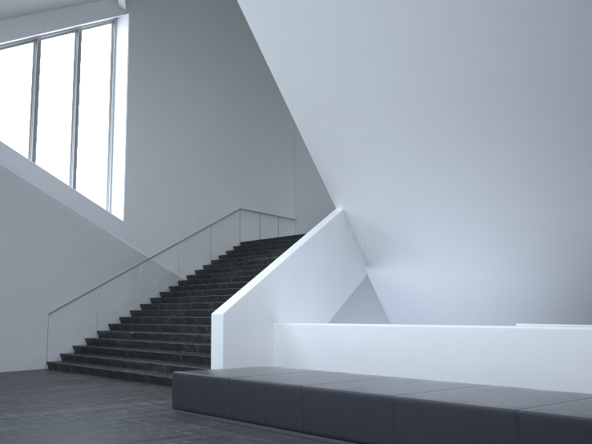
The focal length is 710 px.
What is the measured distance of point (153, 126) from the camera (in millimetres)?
20034

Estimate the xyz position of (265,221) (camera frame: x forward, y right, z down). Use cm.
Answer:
(2446, -105, -3)

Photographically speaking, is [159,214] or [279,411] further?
[159,214]

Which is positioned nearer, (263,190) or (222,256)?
(222,256)

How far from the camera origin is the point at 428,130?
12.5m

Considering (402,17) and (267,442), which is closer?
(267,442)

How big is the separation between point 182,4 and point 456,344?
15.3 metres

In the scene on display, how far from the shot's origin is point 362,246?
1779cm

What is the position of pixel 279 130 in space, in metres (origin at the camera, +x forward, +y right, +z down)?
(25.62, -0.61, -3.30)

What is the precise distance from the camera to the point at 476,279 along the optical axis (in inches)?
611

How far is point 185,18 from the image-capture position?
21597 millimetres

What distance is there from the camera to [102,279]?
18005 mm

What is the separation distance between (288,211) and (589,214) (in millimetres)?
15004

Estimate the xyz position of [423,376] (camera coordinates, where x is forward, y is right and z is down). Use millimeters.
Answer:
(10509, 1851, 2251)

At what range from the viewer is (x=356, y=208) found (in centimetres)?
1642

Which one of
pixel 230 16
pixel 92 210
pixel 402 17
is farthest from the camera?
pixel 230 16

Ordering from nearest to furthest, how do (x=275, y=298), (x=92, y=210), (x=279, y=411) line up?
(x=279, y=411) → (x=275, y=298) → (x=92, y=210)

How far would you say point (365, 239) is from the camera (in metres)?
17.4

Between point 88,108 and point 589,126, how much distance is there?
13122mm

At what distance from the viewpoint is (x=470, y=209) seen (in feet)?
44.6

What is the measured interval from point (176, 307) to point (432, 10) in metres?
10.4

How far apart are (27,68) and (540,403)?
50.3 feet

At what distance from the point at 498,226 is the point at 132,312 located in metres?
9.90
